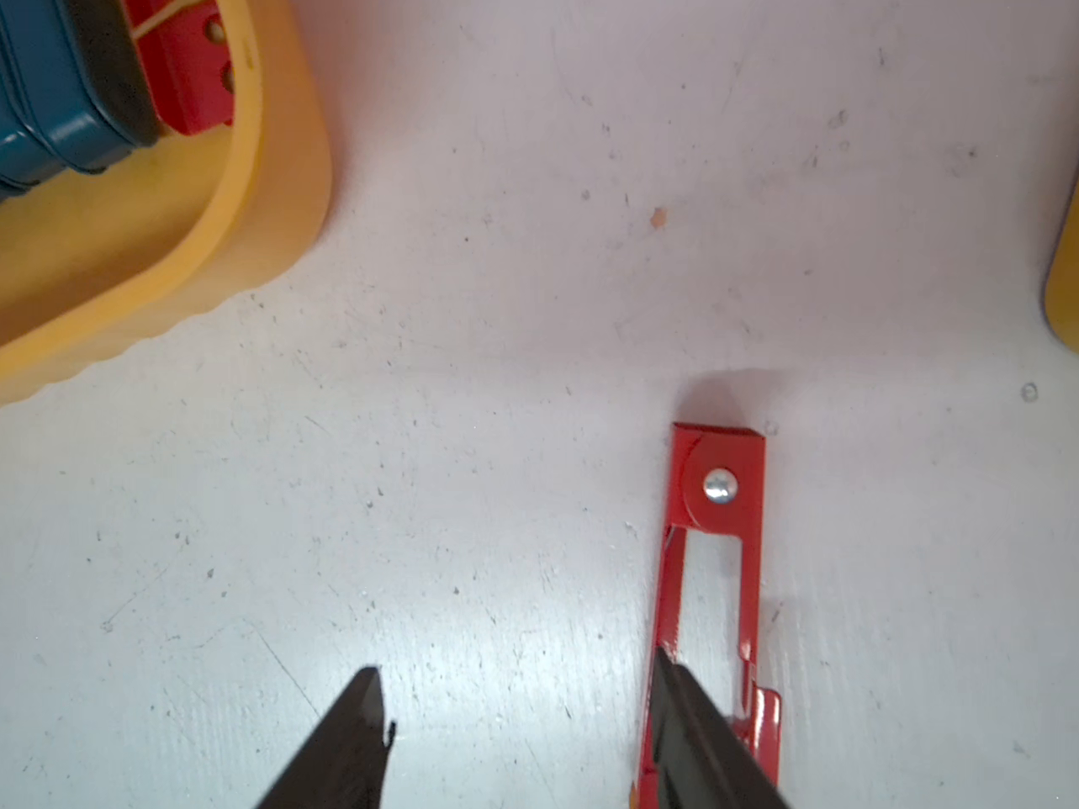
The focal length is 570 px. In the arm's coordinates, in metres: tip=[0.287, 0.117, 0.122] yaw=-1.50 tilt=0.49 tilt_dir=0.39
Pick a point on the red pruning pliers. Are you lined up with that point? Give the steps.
Red pruning pliers: pixel (711, 572)
Spot straight below the gripper: (588, 526)
Gap right in the picture: about 0.044 m
Gap up in the picture: about -0.013 m
Picture right, in the arm's axes = (cos(yaw), sin(yaw)) = (cos(-1.50), sin(-1.50)) = (0.071, -0.997)
Picture up, in the arm's axes = (-sin(yaw), cos(yaw)) = (0.997, 0.071)
Move = gap right * picture right + gap up * picture up = 0.044 * (0.071, -0.997) + (-0.013) * (0.997, 0.071) = (-0.010, -0.045) m
Goal = tip + move = (0.287, 0.117) + (-0.010, -0.045) = (0.277, 0.072) m
Distance to move = sqrt((-0.010)^2 + (-0.045)^2) = 0.046 m
Lined up (within 0.02 m)? 0.046 >= 0.02, so no
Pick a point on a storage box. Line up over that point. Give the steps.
Storage box: pixel (282, 160)
Spot straight below the gripper: (588, 526)
Gap right in the picture: about -0.083 m
Gap up in the picture: about 0.108 m
Picture right, in the arm's axes = (cos(yaw), sin(yaw)) = (cos(-1.50), sin(-1.50)) = (0.071, -0.997)
Picture up, in the arm's axes = (-sin(yaw), cos(yaw)) = (0.997, 0.071)
Move = gap right * picture right + gap up * picture up = -0.083 * (0.071, -0.997) + 0.108 * (0.997, 0.071) = (0.102, 0.090) m
Goal = tip + move = (0.287, 0.117) + (0.102, 0.090) = (0.389, 0.207) m
Distance to move = sqrt(0.102^2 + 0.090^2) = 0.136 m
Lined up before moving (within 0.02 m)? 0.136 >= 0.02, so no
